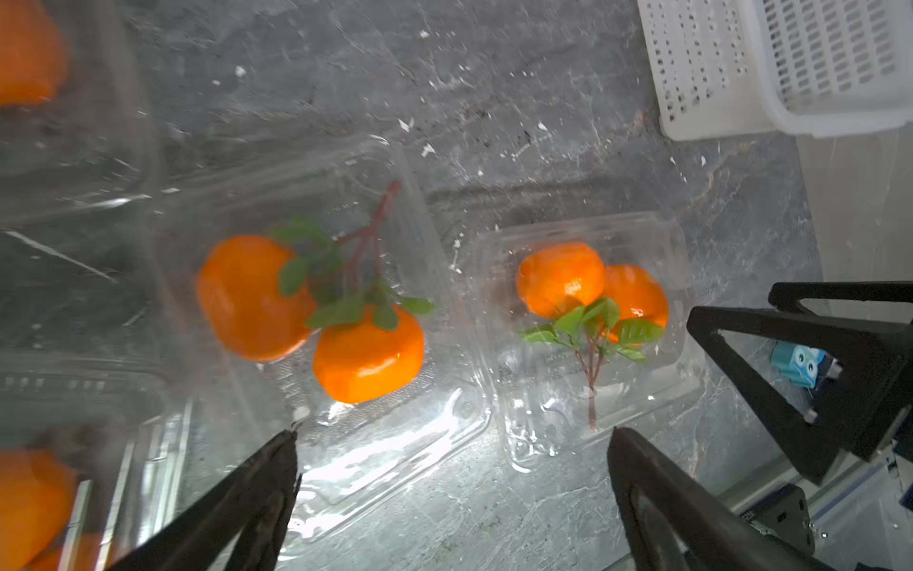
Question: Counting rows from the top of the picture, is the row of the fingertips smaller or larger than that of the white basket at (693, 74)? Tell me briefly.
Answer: The row number is larger for the fingertips.

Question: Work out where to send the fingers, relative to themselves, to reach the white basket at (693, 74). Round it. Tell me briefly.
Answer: 0.21 metres to the right, 0.11 metres up and 0.26 metres forward, gripper frame.

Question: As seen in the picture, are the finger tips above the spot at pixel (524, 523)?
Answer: Yes.

